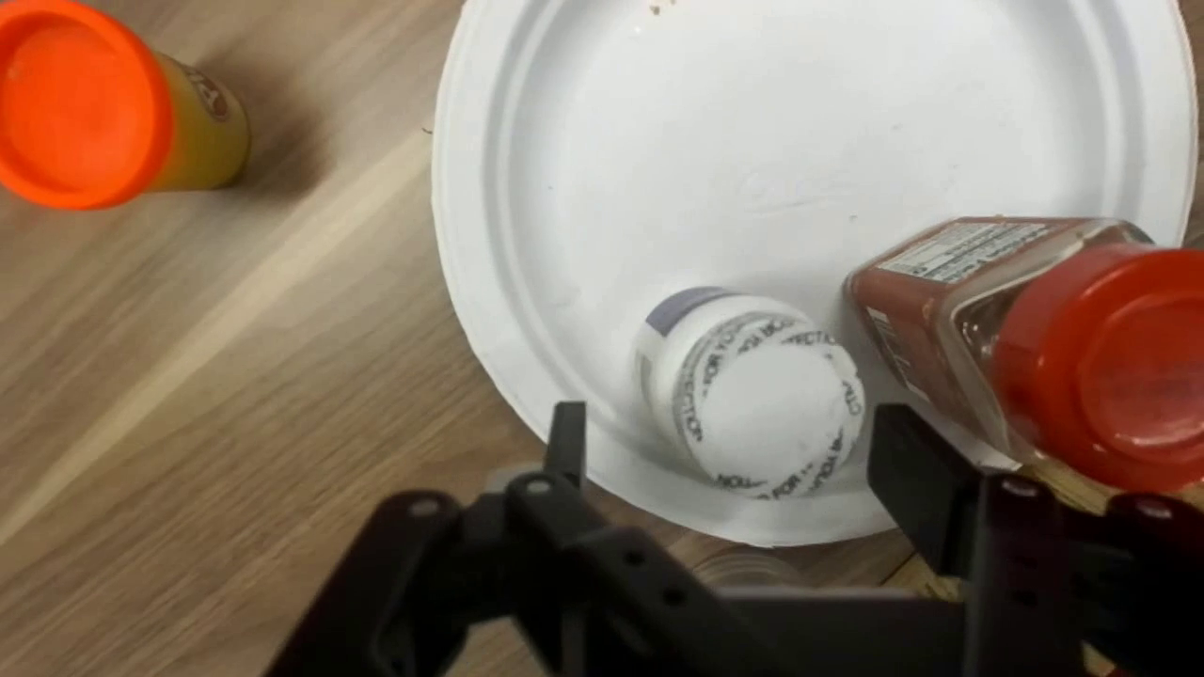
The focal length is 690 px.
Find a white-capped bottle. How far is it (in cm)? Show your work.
Location: (752, 395)
Opposite edges: (681, 458), (811, 320)
Span in pixels = sqrt((811 - 681)^2 + (458 - 320)^2) = 190 px
True span ≈ 4.0 cm
Depth = focal length * true span / span in pixels = 690 * 4.0 / 190 = 14.5 cm
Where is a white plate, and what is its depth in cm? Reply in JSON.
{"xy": [800, 160], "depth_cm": 21.7}
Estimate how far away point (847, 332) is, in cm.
22.6
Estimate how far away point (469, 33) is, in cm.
19.5
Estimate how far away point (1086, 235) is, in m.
0.141
